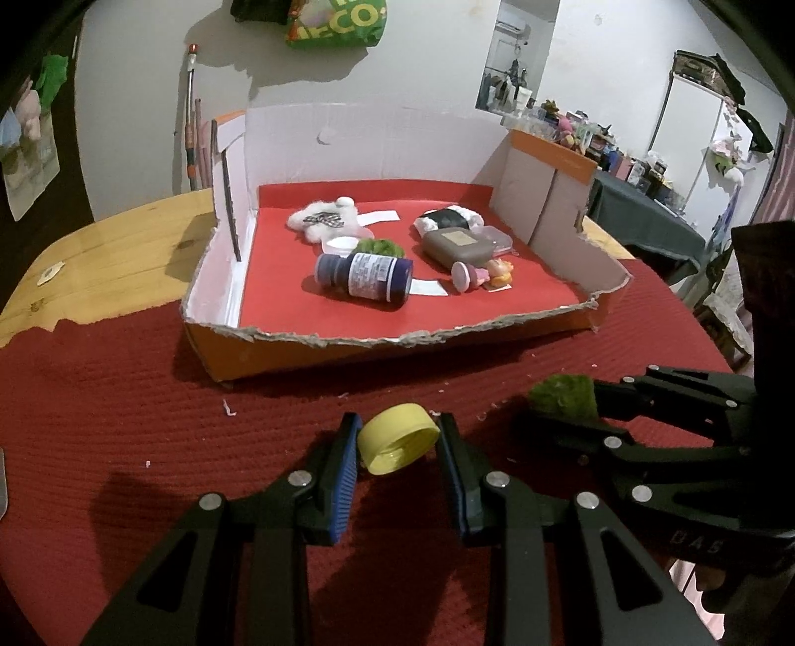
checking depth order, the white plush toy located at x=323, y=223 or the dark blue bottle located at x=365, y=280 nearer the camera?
the dark blue bottle
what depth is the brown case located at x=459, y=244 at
22.1 cm
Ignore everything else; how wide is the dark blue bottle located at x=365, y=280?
2.7 cm
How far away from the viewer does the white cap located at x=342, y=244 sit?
21.6 cm
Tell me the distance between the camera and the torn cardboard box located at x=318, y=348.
11.3 cm
